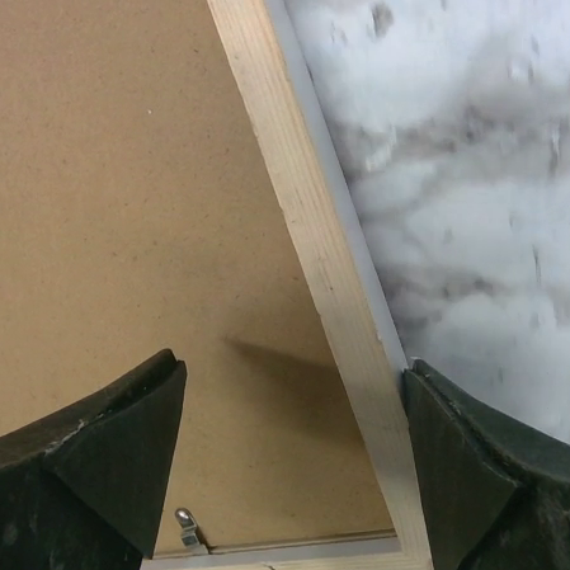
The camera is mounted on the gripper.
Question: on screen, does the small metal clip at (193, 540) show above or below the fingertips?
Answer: Below

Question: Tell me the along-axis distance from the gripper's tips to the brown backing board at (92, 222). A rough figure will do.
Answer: Approximately 6 centimeters

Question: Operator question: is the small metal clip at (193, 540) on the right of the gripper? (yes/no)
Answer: No

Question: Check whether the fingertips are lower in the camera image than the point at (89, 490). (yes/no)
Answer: No

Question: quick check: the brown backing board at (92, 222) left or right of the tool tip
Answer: Left

